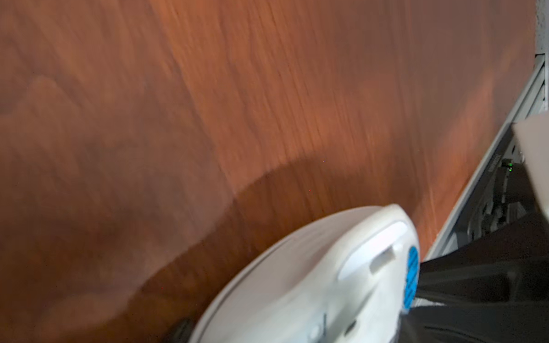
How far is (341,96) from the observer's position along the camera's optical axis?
0.439ft

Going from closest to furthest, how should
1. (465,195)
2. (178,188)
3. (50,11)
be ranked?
(50,11)
(178,188)
(465,195)

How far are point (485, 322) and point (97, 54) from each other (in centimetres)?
16.6

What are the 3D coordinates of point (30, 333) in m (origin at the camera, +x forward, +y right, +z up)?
(0.075, -0.053, -0.033)

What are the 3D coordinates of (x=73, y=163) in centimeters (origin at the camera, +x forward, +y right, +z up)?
(7.5, -4.6, 0.2)

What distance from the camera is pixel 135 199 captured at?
0.277ft

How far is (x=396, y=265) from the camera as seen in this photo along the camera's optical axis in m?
0.117

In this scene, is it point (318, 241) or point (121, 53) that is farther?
point (318, 241)

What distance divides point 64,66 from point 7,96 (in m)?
0.012

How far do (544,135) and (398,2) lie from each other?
0.365 feet

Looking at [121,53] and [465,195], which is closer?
[121,53]

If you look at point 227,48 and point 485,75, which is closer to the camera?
point 227,48

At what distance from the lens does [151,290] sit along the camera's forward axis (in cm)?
9.1

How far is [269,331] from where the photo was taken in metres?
0.082

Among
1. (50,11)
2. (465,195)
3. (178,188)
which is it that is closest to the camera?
(50,11)

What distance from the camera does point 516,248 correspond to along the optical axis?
0.133 meters

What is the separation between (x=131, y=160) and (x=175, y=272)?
0.109 feet

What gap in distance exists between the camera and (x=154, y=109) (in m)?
0.084

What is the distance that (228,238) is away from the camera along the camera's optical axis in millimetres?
105

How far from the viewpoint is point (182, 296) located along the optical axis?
97 mm

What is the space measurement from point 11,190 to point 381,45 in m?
0.150

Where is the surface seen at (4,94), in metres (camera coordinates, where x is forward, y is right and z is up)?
(0.066, -0.054, 0.015)
